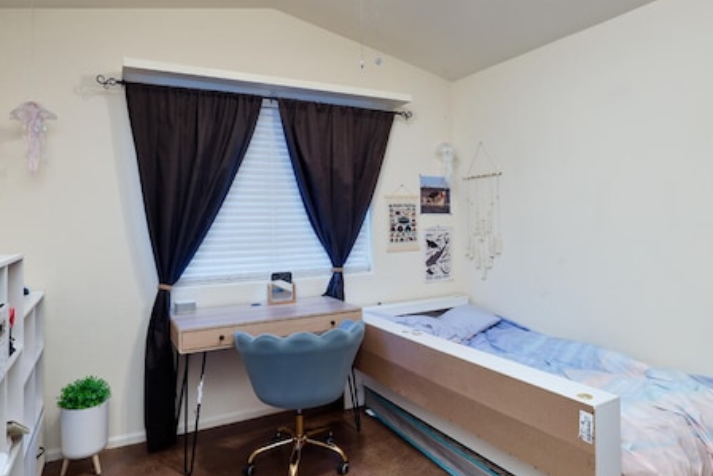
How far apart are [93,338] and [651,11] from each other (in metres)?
3.61

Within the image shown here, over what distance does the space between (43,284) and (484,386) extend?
2.41 meters

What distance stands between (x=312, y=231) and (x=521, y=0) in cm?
197

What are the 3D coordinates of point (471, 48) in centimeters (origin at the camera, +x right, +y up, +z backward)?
(82, 134, -322)

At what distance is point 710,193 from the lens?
7.30 ft

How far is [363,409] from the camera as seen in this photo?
11.0 feet

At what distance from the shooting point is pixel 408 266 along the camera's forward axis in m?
3.66

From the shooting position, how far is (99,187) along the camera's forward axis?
9.21 feet

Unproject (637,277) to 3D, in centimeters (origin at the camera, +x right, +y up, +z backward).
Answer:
(157, -22, -257)

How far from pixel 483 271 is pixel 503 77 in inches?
57.8

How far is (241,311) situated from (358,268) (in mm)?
970

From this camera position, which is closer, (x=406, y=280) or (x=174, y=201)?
(x=174, y=201)

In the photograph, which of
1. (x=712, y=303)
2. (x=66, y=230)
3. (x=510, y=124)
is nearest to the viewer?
(x=712, y=303)

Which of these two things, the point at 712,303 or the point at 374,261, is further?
the point at 374,261

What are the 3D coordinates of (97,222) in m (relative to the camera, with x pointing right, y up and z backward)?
(-1.50, 0.10, -2.81)

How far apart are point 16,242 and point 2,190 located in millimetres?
292

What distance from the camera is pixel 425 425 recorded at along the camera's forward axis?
8.68 feet

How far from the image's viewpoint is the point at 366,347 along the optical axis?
2956 millimetres

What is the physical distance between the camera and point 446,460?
249 centimetres

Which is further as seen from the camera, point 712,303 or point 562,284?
point 562,284

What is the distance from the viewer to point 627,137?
2572 millimetres

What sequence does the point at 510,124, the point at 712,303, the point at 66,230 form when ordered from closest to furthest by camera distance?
the point at 712,303, the point at 66,230, the point at 510,124

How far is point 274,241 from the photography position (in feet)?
10.7
